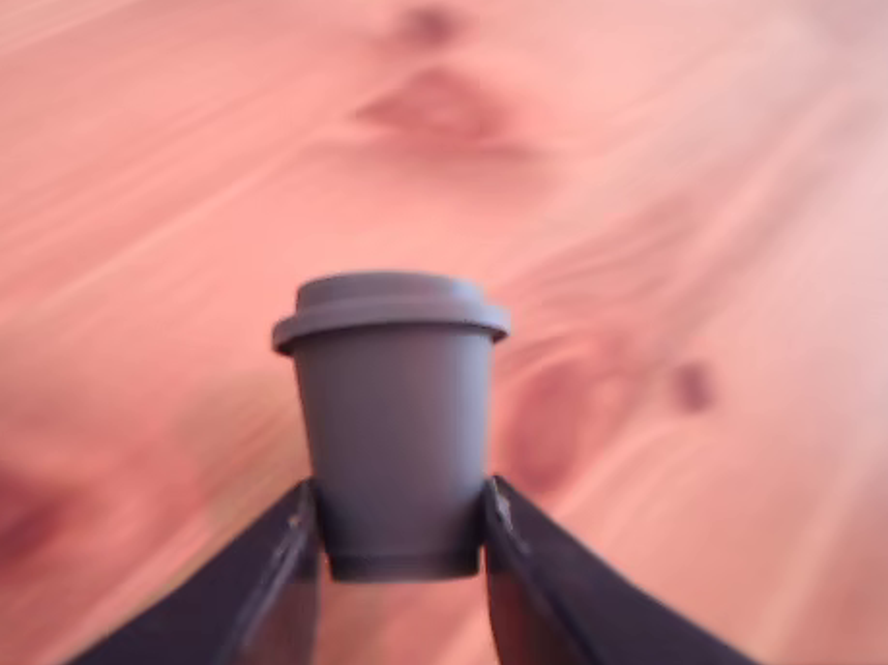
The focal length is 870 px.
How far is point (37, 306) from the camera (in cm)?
14.9
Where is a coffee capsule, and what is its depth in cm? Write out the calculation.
Position in the image: (393, 424)
Opposite edges: (389, 271), (389, 580)
Apparent span = 580 - 271 = 309 px
Actual span ~ 4.1 cm
Distance = focal length * actual span / apparent span = 870 * 4.1 / 309 = 11.5 cm
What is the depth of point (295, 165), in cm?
18.2
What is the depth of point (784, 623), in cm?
18.1
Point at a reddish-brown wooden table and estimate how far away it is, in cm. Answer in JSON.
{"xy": [126, 74], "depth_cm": 17.6}
